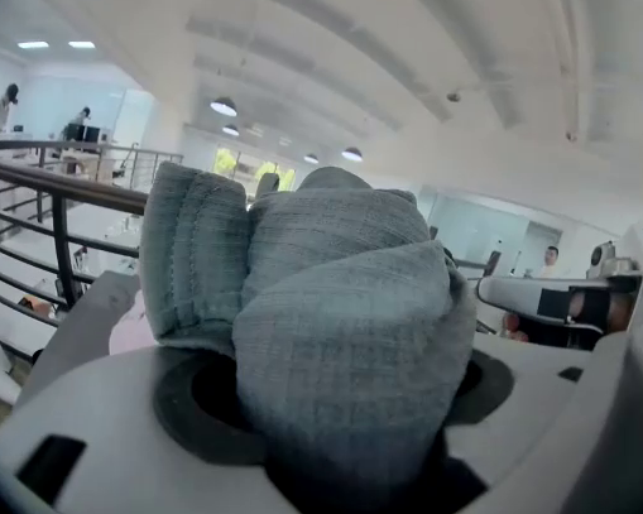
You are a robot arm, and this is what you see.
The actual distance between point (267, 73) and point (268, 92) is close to 0.79 m.
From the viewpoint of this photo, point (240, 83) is 3.54 m away.
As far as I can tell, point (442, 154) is 3.40 m from the camera.
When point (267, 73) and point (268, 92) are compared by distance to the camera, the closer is point (267, 73).
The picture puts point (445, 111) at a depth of 2.75 m.
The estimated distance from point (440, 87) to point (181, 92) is 5.89 m.
